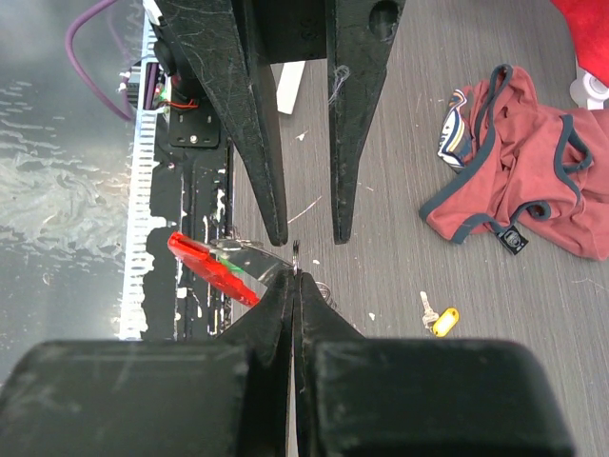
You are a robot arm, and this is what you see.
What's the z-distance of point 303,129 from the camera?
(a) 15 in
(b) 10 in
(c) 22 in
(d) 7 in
c
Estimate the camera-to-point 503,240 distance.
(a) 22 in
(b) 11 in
a
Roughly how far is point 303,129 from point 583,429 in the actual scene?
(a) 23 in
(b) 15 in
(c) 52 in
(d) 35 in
a
